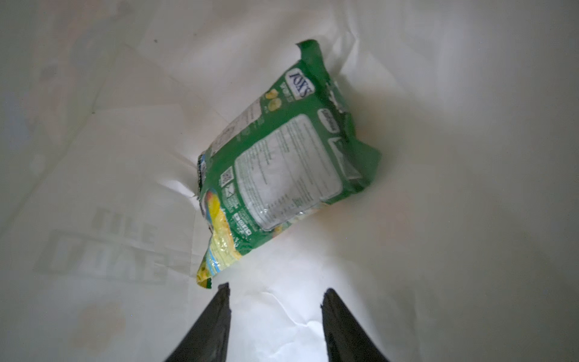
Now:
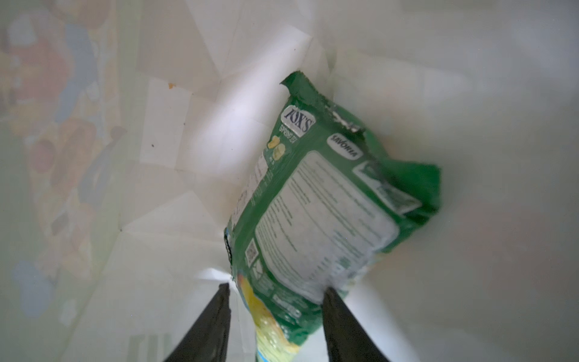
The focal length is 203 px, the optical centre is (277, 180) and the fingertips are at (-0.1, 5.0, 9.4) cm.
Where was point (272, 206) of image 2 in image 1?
[256, 146]
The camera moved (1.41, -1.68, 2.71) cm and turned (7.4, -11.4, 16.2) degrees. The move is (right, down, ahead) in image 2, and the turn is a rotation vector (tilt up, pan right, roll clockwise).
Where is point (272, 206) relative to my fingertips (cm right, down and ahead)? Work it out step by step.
Match in image 1: (256, 146)
Lens distortion: small, but non-square pixels can throw off triangulation
Depth ~ 12.5 cm
Right of the camera = (x - centre x) * depth / focal length = (272 - 277) * 12.5 / 203 = -0.3 cm
Down from the camera = (y - centre y) * depth / focal length = (206 - 180) * 12.5 / 203 = 1.6 cm
From the fingertips = (right, down, depth) - fingertips = (-0.3, 1.6, 12.5) - (-0.1, 5.0, 9.4) = (-0.2, -3.4, 3.1) cm
Between the fingers? no
